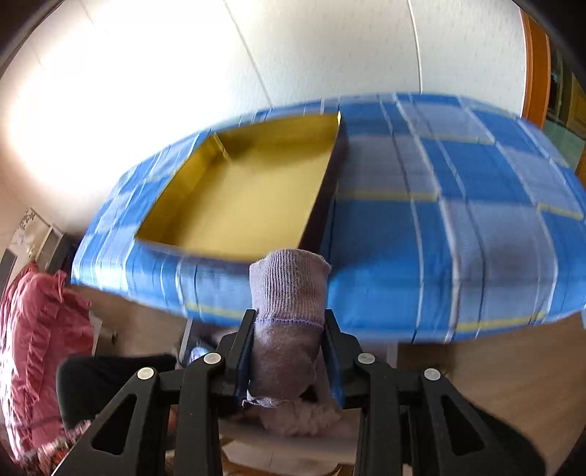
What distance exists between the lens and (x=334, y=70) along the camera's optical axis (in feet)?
1.295

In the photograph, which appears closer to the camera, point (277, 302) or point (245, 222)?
point (277, 302)

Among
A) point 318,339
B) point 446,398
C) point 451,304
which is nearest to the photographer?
point 446,398

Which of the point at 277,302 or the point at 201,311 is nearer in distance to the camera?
the point at 277,302

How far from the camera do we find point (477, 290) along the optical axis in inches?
7.69

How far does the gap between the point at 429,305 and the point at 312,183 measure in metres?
0.238

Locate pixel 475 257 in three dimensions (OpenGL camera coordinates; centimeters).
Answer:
(23.2, -0.2, -20.8)

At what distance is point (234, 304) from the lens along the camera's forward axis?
293 mm

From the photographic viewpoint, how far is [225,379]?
6.8cm

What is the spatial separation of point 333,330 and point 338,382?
0.094 feet

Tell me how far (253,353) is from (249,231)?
9.75 inches

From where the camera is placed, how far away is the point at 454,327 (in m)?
0.204

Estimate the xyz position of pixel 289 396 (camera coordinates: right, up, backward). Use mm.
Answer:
(0, -62, -85)

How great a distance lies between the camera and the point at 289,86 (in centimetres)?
45.1

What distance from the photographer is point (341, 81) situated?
1.370ft

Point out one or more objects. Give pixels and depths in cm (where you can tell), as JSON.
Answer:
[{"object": "yellow-lined box", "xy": [238, 198], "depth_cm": 36.3}, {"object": "blue checked bed", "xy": [440, 220]}]

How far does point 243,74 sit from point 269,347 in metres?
0.611

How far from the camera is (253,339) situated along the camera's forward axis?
9.1 cm
